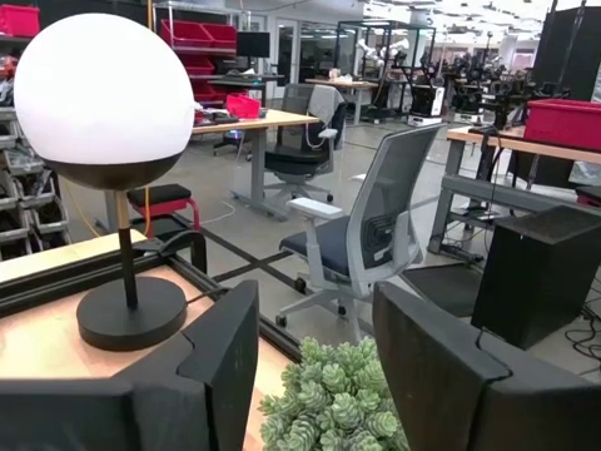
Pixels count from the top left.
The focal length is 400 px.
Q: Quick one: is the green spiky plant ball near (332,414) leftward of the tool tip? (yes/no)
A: no
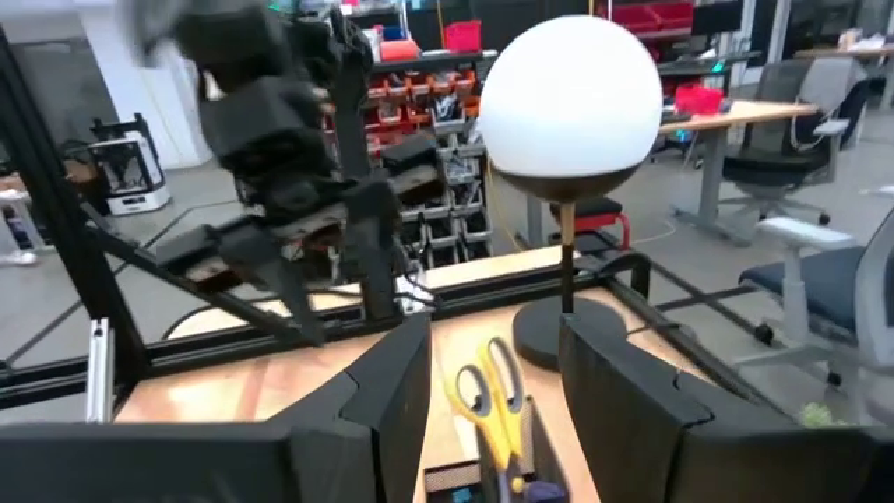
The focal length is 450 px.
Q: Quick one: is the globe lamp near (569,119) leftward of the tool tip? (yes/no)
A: no
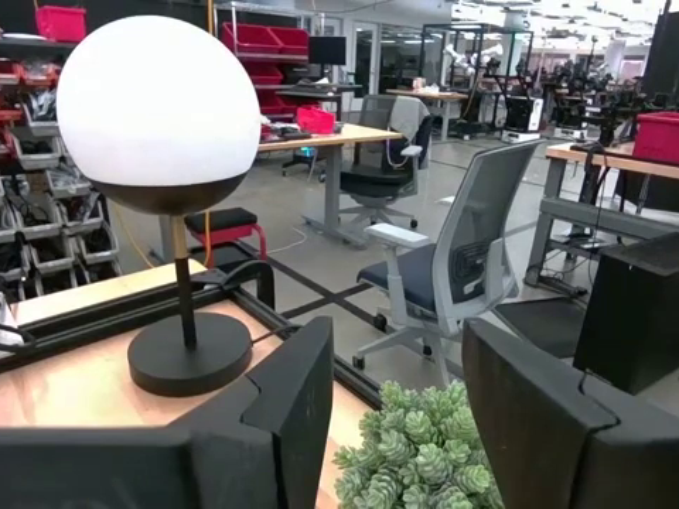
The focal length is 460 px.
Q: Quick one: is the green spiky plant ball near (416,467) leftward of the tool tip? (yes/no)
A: no
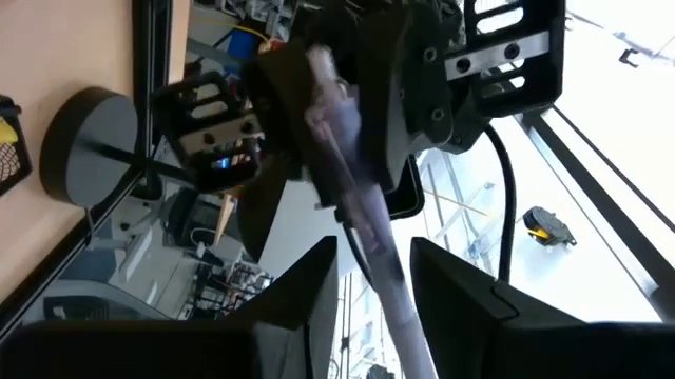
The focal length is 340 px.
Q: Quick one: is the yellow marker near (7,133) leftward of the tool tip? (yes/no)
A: yes
